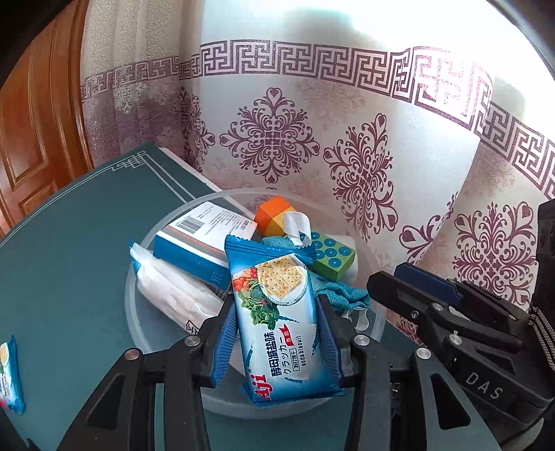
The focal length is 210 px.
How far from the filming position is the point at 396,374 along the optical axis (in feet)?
0.202

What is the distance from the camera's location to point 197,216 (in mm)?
184

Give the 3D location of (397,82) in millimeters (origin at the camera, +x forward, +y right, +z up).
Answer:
(121, 100, 137)

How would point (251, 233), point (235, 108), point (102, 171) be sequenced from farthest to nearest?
1. point (102, 171)
2. point (235, 108)
3. point (251, 233)

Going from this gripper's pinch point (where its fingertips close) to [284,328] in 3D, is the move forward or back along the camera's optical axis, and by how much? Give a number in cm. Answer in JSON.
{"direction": "back", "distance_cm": 2.7}

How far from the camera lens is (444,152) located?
9.7 centimetres

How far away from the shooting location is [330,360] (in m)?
0.081

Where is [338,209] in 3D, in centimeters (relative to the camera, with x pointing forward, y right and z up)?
(26.9, 7.6, 4.5)

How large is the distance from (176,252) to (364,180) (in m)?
0.195

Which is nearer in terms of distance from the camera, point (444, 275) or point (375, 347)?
point (375, 347)

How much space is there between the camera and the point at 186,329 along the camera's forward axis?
0.441ft

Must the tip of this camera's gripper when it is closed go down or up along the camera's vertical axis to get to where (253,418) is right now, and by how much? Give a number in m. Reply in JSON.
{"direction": "down", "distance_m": 0.069}

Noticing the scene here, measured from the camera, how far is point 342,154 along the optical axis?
0.757 feet

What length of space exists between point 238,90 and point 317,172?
0.506 ft

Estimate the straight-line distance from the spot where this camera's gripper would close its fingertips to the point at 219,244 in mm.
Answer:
63

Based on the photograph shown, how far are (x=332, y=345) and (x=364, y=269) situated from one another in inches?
5.05

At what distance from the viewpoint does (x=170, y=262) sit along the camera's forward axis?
0.456 ft

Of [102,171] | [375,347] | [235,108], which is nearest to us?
[375,347]

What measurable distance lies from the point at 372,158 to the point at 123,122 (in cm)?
47.8

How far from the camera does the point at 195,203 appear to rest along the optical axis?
0.699 ft

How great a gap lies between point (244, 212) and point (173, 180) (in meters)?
0.153

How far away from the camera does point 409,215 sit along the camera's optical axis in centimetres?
14.0

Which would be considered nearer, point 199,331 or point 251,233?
point 199,331

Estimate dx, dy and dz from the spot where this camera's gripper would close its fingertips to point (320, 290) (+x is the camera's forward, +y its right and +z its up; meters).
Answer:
(0.021, 0.030, 0.001)

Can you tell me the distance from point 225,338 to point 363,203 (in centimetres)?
18.9

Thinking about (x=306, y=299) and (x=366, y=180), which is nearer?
(x=306, y=299)

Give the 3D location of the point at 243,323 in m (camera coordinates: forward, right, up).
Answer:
(0.104, -0.018, -0.041)
